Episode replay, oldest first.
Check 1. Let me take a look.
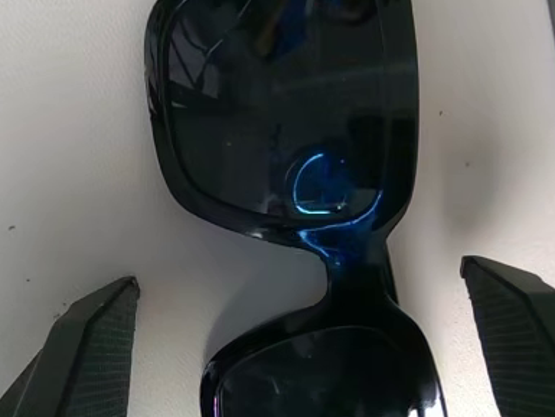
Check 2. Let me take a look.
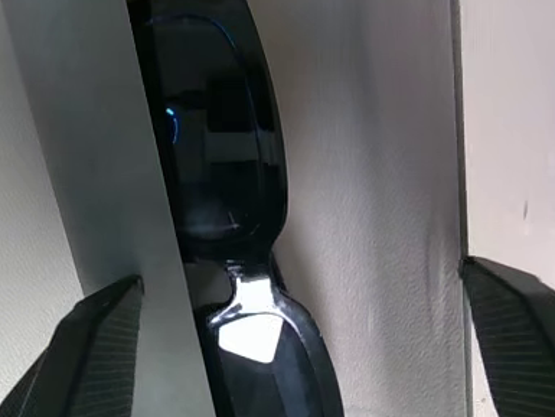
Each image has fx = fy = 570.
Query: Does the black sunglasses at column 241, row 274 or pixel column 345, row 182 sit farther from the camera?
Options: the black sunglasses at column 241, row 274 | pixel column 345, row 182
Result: pixel column 345, row 182
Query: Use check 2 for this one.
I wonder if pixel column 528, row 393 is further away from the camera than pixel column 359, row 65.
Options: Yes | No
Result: No
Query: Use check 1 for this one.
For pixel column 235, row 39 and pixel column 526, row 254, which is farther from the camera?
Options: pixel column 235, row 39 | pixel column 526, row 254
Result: pixel column 526, row 254
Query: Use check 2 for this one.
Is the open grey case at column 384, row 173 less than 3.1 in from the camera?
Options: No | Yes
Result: No
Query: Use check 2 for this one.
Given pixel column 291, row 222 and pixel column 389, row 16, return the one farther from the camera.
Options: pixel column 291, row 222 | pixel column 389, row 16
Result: pixel column 291, row 222
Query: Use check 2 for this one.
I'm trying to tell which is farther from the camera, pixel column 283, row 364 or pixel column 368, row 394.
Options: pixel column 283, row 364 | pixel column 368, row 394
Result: pixel column 368, row 394
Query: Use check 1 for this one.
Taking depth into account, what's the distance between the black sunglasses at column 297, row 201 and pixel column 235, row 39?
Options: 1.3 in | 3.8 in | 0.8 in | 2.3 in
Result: 1.3 in
